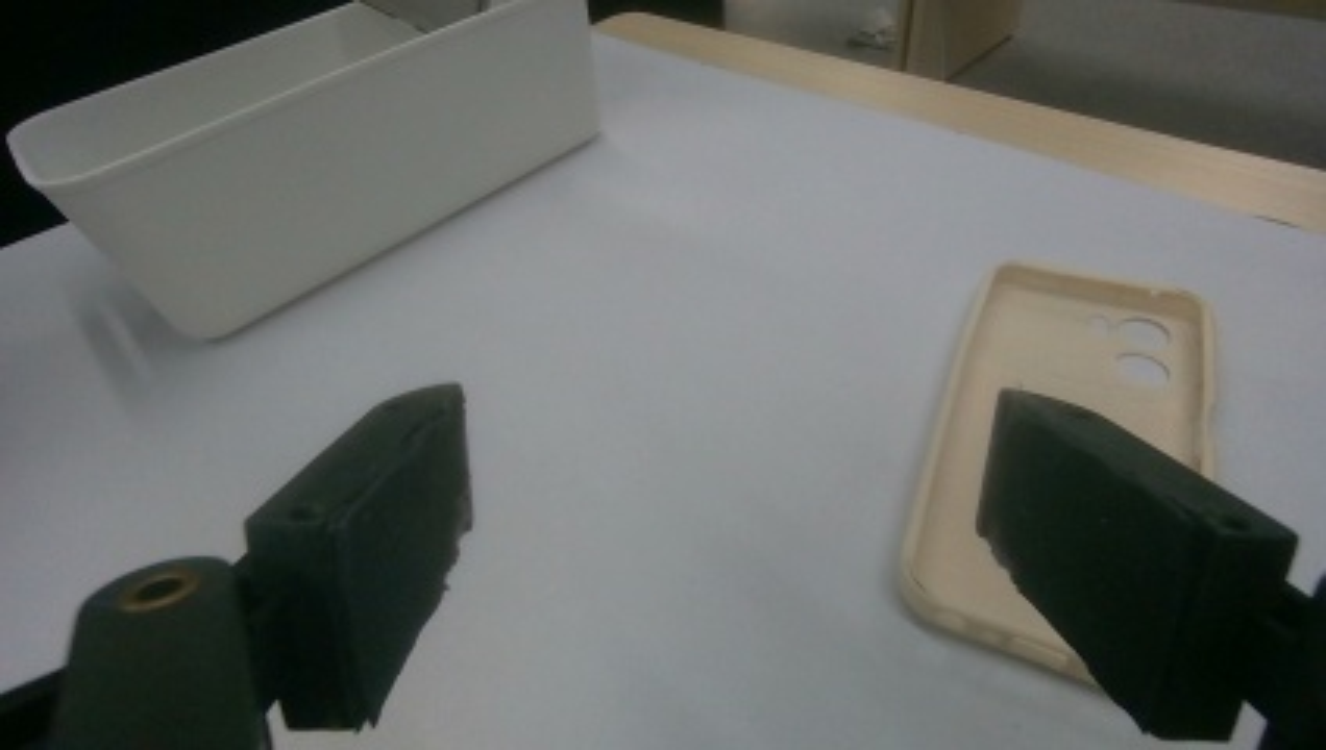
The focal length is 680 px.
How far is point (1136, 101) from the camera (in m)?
1.68
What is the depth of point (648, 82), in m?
0.47
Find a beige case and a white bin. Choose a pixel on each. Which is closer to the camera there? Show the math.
Beige case: pixel (1099, 342), depth ≈ 25.9 cm
White bin: pixel (245, 170), depth ≈ 29.7 cm
Depths: 25.9 < 29.7
Answer: beige case
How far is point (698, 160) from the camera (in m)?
0.39
